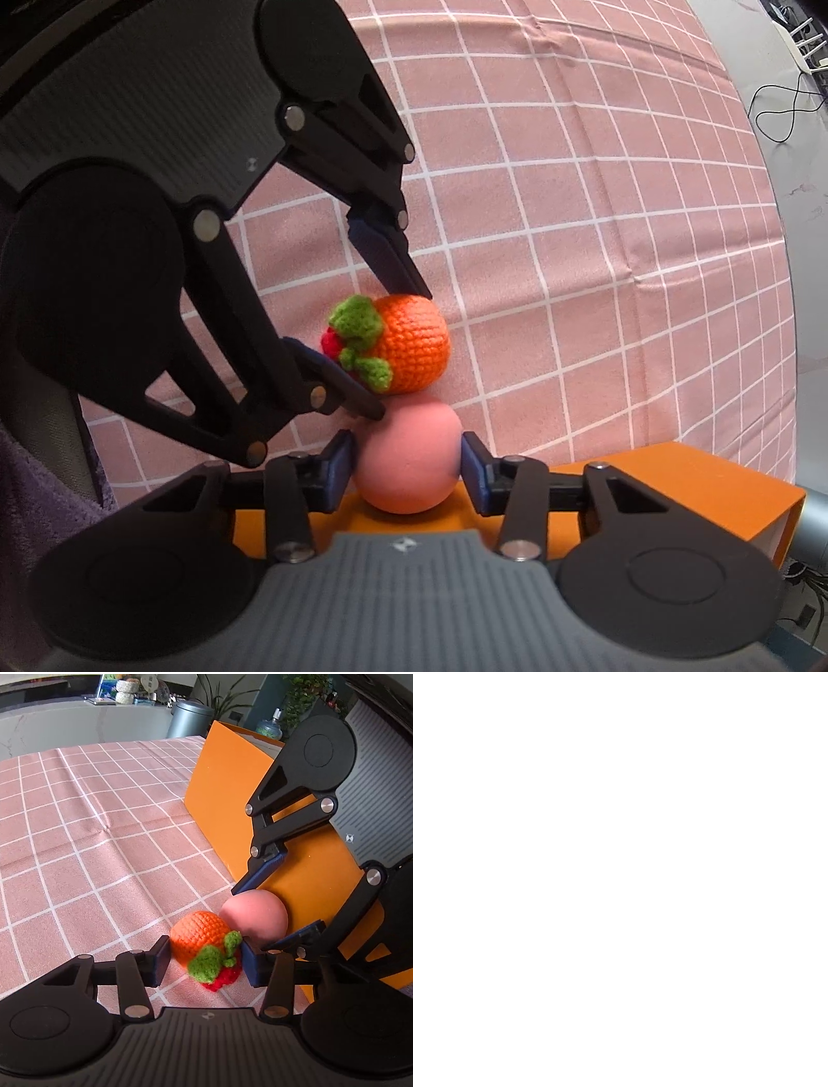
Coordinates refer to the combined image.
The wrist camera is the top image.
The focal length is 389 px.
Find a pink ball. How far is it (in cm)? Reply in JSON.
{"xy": [408, 461], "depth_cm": 14.5}
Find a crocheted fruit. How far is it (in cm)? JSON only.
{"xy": [408, 344], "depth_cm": 14.7}
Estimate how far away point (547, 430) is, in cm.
20.1
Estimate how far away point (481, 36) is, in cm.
18.1
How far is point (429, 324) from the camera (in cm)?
15.2
